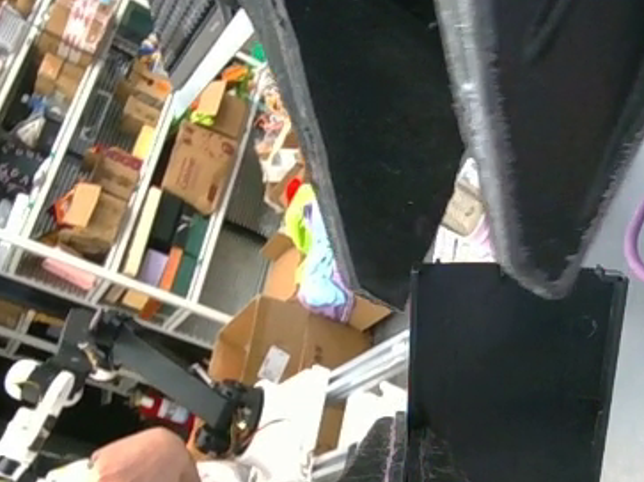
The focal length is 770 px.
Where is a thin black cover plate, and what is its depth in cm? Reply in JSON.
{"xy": [517, 396], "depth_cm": 13.5}
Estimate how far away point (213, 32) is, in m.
0.722
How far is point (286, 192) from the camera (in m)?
3.632
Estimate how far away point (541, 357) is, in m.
0.134
